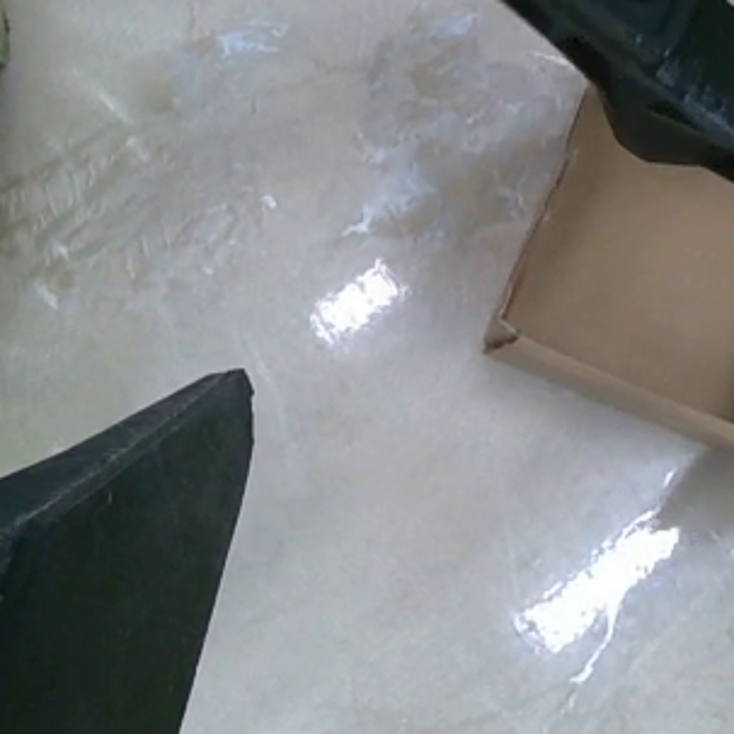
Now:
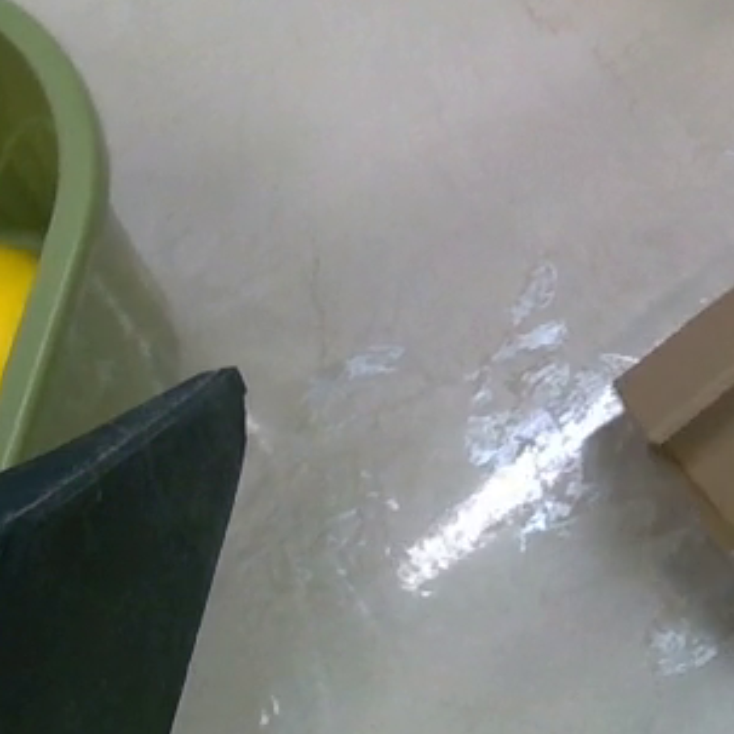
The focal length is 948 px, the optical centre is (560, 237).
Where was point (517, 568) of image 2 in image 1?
[410, 278]
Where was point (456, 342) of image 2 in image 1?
[352, 24]
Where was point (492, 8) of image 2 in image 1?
out of view
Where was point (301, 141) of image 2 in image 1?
out of view
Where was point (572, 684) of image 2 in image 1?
[465, 401]
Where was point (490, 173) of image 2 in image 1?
out of view
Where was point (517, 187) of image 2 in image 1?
out of view
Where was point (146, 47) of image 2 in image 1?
out of view
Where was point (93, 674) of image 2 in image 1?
on the gripper
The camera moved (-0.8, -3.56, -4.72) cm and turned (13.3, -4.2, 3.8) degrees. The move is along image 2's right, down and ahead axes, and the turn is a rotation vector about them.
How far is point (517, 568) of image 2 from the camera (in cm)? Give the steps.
In image 1: (410, 278)
Lens distortion: small
With the camera's turn undone = (410, 278) rotated by (-13.3, 4.2, -3.8) degrees = (487, 511)
Shift in y = 511 - 568 = -57 px
Pixels from centre = 511 - 237 = 274 px
Depth = (focal length * move down - pixels from centre * move ahead) / shift = (948 * (-3.56) - 274 * (-4.72)) / (-57) = (-3374.88 - (-1293.28)) / (-57) = -2081.6 / (-57) = 36.5 cm
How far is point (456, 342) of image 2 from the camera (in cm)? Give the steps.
In image 1: (352, 24)
Lens distortion: small
With the camera's turn undone = (352, 24) rotated by (-13.3, 4.2, -3.8) degrees = (422, 260)
Shift in y = 260 - 342 = -82 px
Pixels from centre = 260 - 237 = 23 px
Depth = (focal length * move down - pixels from centre * move ahead) / shift = (948 * (-3.56) - 23 * (-4.72)) / (-82) = (-3374.88 - (-108.56)) / (-82) = -3266.32 / (-82) = 39.8 cm
